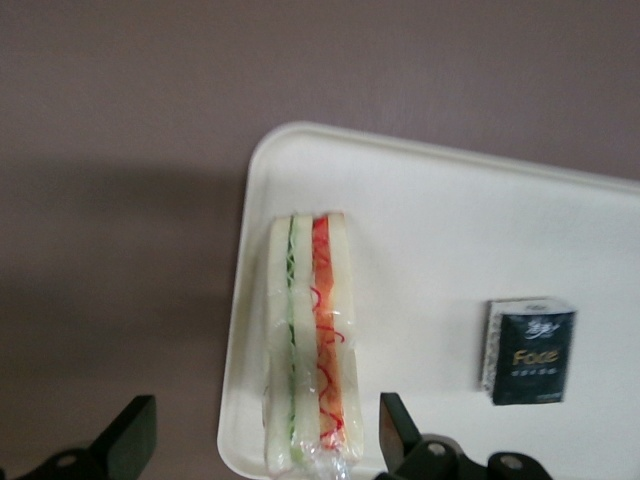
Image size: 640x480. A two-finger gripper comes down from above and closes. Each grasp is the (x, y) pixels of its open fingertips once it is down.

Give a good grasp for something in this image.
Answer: [[474, 348], [572, 347]]

